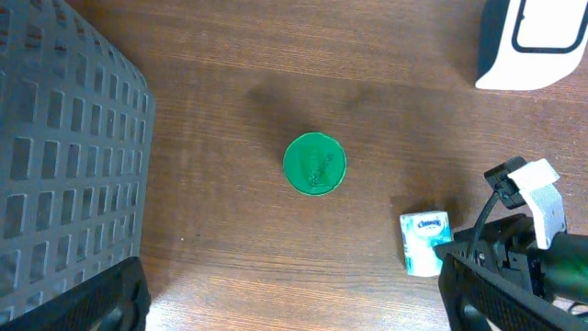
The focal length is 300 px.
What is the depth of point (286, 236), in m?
0.393
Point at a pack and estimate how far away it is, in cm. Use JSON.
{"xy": [424, 241], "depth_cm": 35.6}
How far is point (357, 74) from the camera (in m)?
0.395
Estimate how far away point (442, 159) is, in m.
0.388
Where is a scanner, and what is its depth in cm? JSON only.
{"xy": [533, 41], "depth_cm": 32.1}
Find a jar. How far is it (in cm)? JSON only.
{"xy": [314, 165], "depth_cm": 31.0}
